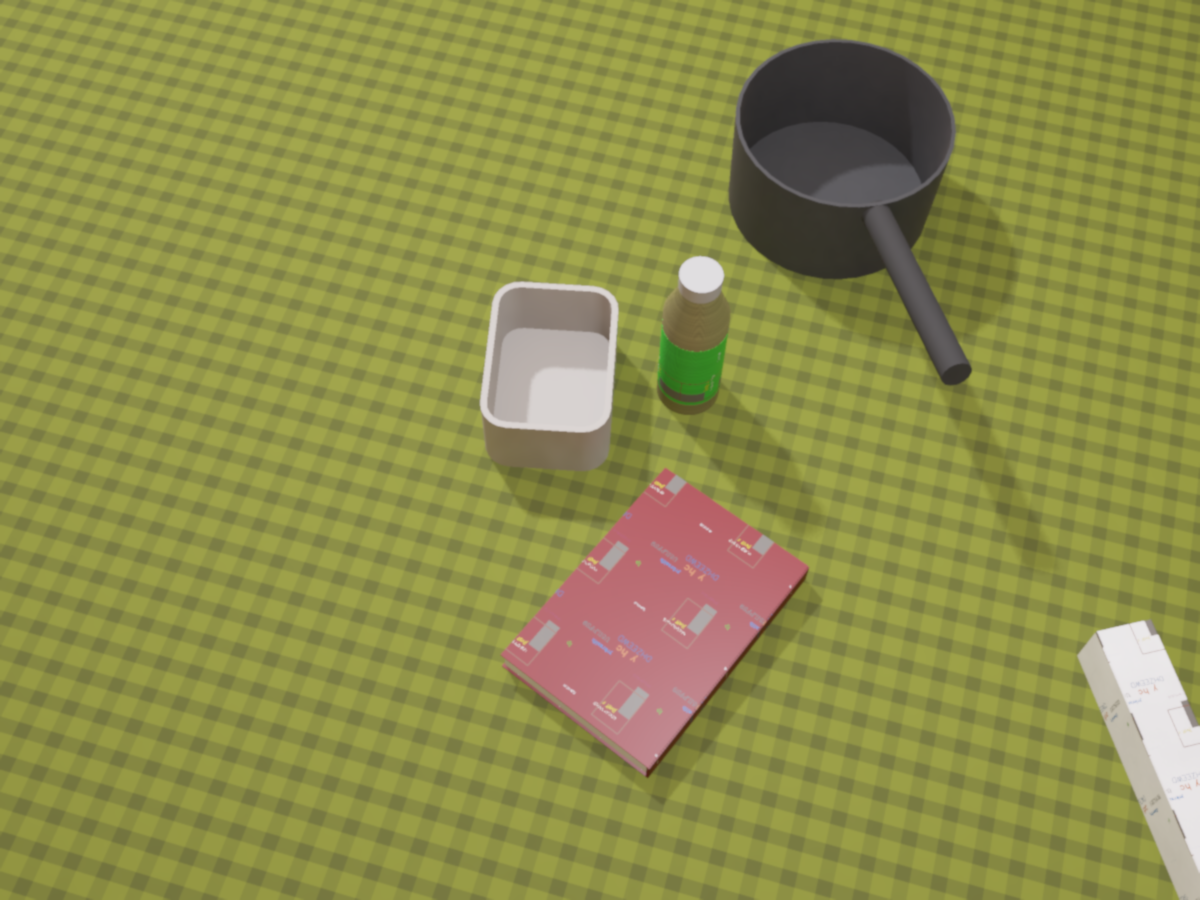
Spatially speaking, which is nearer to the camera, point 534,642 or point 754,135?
point 534,642

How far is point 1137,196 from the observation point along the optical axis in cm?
123.9

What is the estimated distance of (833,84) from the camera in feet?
4.039

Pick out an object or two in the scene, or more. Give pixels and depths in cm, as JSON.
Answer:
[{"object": "book", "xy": [654, 620], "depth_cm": 102.5}, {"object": "bottle", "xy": [693, 339], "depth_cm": 104.1}]

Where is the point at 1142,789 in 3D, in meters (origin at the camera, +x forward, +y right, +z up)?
(0.978, 0.356, -0.223)

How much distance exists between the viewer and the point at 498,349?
44.49 inches

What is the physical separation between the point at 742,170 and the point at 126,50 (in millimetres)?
563

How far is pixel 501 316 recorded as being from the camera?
1131 mm

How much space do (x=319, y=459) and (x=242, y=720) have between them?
0.205 meters

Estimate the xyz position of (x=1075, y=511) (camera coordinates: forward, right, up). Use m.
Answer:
(1.094, 0.349, -0.045)

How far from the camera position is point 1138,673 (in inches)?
38.79

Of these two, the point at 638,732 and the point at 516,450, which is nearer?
the point at 638,732

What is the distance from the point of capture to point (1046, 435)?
1.125 meters

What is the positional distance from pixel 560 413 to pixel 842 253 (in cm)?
25.5

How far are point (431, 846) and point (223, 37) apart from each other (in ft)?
2.447

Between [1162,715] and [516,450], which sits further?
[516,450]

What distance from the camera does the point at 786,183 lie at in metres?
1.236

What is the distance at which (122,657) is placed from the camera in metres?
1.030
